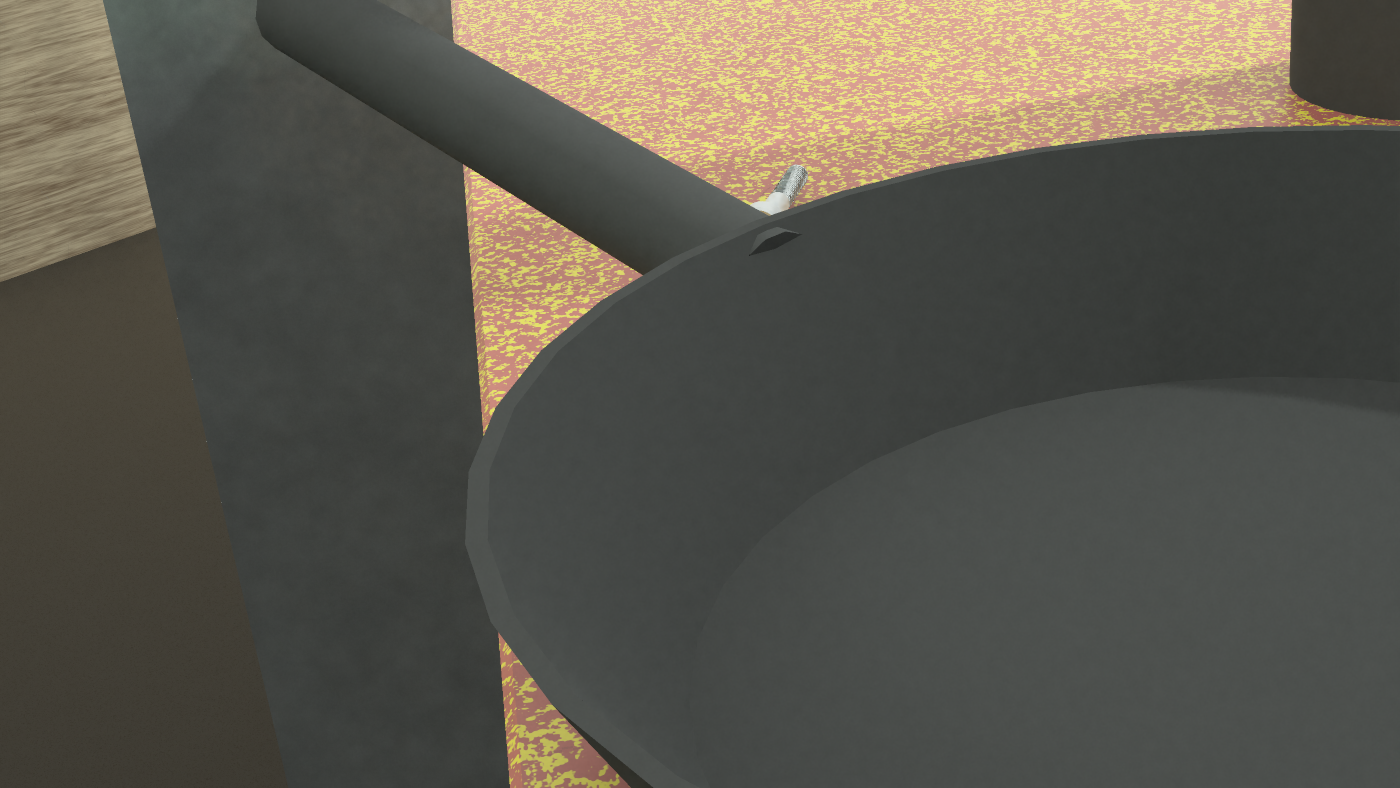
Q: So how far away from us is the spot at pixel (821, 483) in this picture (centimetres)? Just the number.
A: 34.0
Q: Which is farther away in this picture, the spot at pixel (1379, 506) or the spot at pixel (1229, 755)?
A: spot at pixel (1379, 506)
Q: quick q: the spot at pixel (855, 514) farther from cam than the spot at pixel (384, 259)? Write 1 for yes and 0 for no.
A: 0
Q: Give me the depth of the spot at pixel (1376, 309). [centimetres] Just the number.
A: 35.8
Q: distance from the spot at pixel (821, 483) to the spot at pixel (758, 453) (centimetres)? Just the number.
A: 1.5
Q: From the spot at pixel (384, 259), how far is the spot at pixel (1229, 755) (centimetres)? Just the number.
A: 115.6
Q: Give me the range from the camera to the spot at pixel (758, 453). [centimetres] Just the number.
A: 33.3
